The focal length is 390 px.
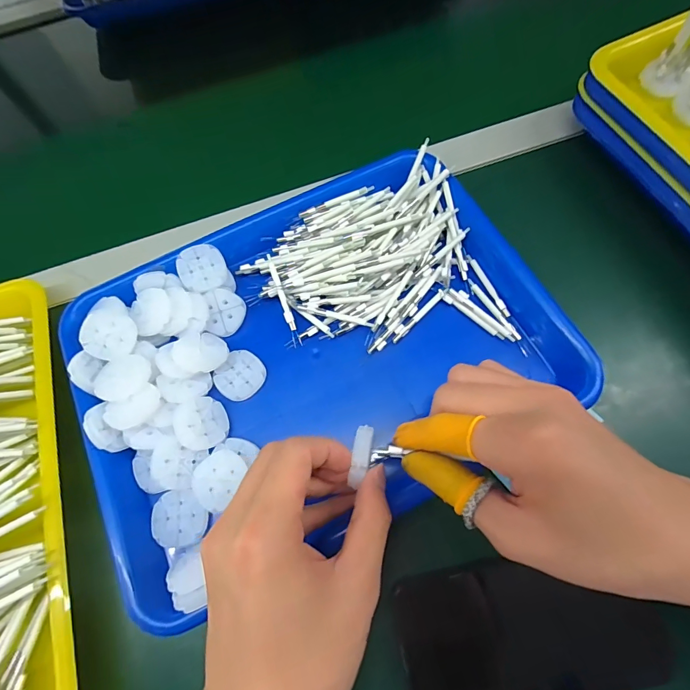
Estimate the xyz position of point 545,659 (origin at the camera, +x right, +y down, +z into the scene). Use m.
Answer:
(0.193, 0.303, 0.380)

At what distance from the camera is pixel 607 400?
0.281 meters

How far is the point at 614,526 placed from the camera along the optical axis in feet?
0.508

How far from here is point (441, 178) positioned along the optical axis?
316 mm

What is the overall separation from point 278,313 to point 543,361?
7.95 inches

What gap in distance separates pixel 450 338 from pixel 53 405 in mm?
296

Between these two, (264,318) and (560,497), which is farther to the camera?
(264,318)

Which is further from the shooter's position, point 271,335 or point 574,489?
point 271,335

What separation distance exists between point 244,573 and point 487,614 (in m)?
0.355

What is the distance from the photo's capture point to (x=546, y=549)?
0.542 feet

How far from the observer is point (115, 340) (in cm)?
27.7

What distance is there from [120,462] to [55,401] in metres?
0.081

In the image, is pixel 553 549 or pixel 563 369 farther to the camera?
pixel 563 369

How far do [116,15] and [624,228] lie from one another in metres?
0.593

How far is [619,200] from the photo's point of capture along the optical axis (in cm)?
34.6

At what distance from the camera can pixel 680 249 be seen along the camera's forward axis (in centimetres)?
32.1

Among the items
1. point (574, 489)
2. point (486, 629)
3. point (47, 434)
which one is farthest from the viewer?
point (486, 629)

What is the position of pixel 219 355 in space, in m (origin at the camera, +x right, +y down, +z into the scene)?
(-0.090, 0.007, 0.281)

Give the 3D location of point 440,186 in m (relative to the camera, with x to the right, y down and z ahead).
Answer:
(0.078, -0.130, 0.322)

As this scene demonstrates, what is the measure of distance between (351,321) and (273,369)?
6.8 centimetres

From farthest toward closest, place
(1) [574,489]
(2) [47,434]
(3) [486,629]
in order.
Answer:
(3) [486,629] → (2) [47,434] → (1) [574,489]

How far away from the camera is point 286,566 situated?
0.161m

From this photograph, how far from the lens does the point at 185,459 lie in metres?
0.260
